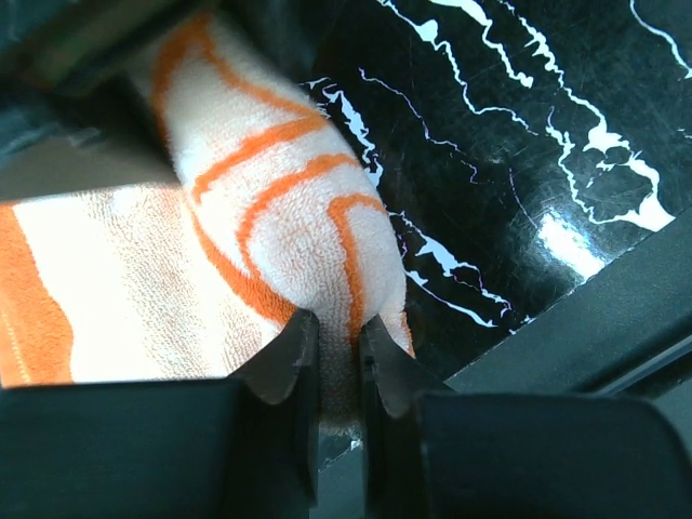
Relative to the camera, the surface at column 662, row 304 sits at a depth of 0.141 meters.
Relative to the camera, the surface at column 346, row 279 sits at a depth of 0.124 meters.
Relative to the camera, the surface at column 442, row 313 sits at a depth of 0.161 meters.
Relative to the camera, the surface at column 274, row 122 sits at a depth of 0.127 meters.
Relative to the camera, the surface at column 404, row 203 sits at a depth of 0.160 meters.
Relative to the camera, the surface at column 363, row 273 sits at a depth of 0.126 meters.
